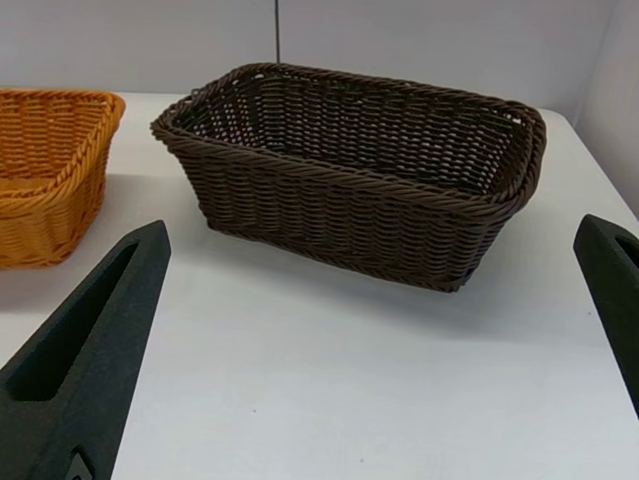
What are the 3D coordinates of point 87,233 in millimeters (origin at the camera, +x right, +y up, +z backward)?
(-195, 5, -445)

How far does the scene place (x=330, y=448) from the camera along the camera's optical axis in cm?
28.5

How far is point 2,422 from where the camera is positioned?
7.0 cm

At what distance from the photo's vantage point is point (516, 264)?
16.28 inches

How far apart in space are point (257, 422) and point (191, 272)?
147 millimetres

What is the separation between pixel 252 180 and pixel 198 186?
5.7 cm

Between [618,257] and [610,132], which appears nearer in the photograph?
[618,257]

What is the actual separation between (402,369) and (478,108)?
0.244 meters

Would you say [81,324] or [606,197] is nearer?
[81,324]

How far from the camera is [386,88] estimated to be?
18.79 inches

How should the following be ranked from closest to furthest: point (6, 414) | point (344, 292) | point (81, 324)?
point (6, 414)
point (81, 324)
point (344, 292)

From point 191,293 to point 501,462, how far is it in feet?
0.765

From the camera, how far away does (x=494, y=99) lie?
0.453 meters

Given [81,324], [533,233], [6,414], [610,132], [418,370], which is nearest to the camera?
[6,414]

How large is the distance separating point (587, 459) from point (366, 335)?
14.5cm

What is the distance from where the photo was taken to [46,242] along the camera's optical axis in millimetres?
390

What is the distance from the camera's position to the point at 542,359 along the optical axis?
1.104 ft

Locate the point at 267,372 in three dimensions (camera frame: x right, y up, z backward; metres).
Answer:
(-0.033, -0.082, -0.328)

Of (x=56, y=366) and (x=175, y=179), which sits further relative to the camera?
(x=175, y=179)

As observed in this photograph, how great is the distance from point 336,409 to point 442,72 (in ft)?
1.654

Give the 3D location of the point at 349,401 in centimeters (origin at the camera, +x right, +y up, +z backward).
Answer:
(1.8, -9.6, -31.0)

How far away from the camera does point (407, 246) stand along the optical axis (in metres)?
0.362

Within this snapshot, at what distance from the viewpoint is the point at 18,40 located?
2.245 ft
